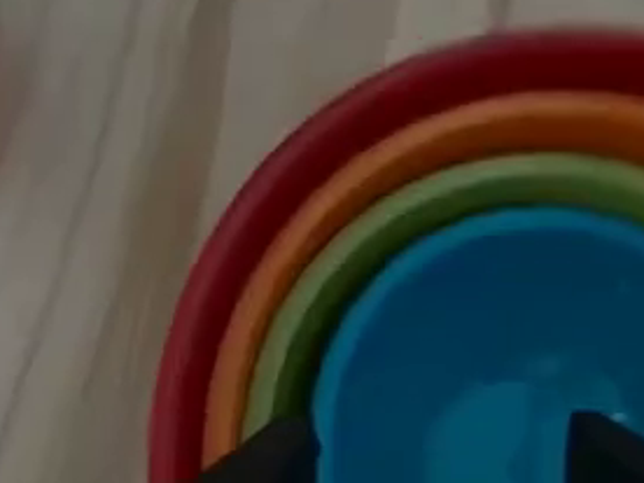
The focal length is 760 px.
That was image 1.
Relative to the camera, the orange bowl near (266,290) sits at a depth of 207 mm.
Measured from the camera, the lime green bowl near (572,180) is 237 mm away.
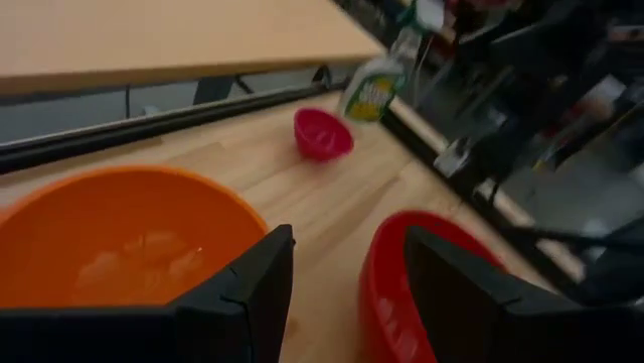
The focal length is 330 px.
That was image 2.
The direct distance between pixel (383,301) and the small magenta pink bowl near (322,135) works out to 313 mm.
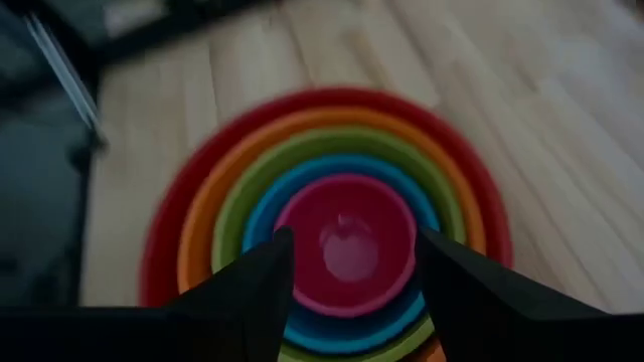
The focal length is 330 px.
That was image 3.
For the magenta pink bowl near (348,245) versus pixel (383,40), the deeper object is pixel (383,40).
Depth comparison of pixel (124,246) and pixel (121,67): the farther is pixel (121,67).
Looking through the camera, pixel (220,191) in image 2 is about 324 mm away.
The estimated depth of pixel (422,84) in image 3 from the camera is 389 mm.
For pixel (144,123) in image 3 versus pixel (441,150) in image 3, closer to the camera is pixel (441,150) in image 3.
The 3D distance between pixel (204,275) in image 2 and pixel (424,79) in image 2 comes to 3552 mm.
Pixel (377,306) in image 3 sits 232 mm from the camera.
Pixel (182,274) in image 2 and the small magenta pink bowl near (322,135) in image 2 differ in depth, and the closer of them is pixel (182,274) in image 2.
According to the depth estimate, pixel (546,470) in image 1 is 246 mm from the camera.
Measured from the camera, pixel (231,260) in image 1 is 200 mm away.
